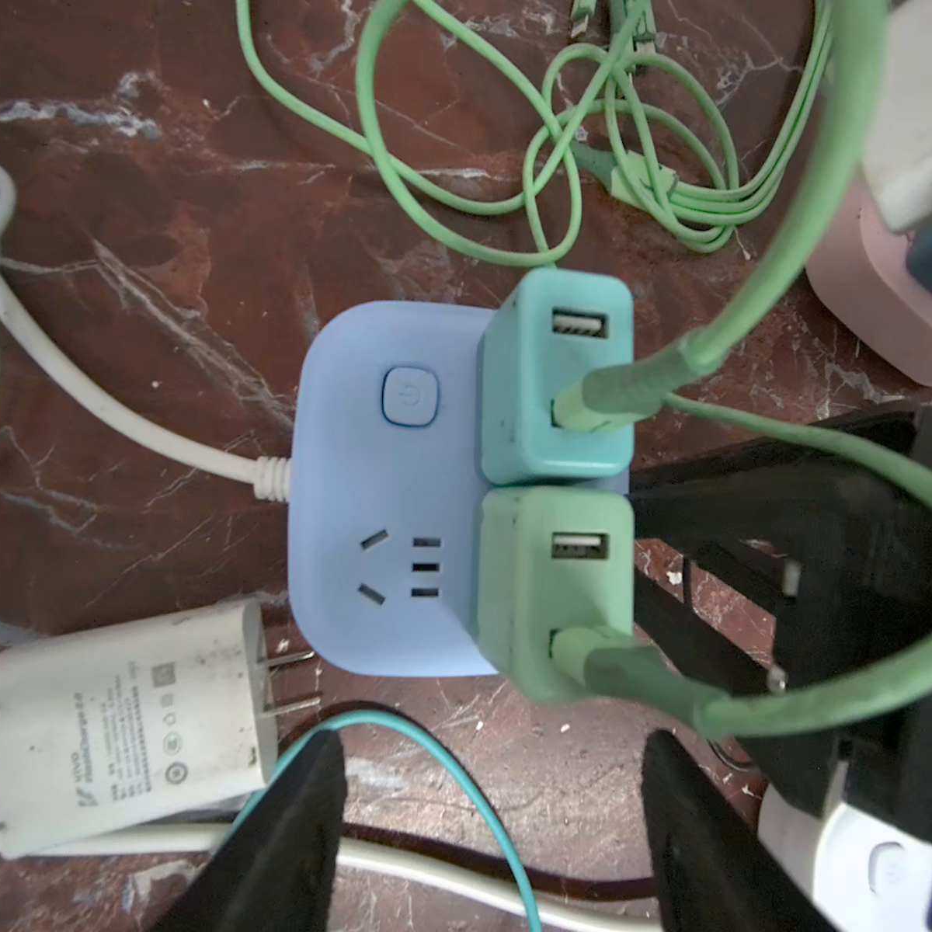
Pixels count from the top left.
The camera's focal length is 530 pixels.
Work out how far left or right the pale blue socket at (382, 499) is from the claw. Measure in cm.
left: 2.9
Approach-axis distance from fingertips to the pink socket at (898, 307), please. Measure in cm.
13.7
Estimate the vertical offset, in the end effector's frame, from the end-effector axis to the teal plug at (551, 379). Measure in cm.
up: 5.4
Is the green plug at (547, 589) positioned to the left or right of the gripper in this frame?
right
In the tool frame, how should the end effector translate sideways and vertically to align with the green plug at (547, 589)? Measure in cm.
right: 1.2; up: 2.0
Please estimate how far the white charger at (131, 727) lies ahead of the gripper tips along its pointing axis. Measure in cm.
2.9
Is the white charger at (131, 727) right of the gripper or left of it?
left
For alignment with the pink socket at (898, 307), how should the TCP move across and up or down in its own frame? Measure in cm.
right: 15.4; up: 4.9
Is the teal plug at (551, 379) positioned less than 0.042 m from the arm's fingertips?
Nope
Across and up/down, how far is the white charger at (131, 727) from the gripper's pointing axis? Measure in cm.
left: 8.9; down: 2.6
